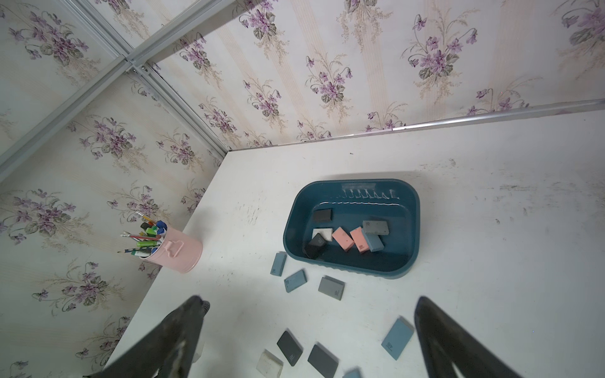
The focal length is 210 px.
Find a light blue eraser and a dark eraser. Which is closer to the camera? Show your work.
Light blue eraser: at (295, 281), depth: about 42.7 cm
Dark eraser: at (290, 349), depth: about 36.4 cm
Compare the depths: 36.4 < 42.7
Closer to the camera: dark eraser
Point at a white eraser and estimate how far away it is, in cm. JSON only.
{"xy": [324, 231], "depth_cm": 45.4}
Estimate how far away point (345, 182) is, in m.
0.433
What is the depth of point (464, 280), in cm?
31.9
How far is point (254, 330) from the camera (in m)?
0.419
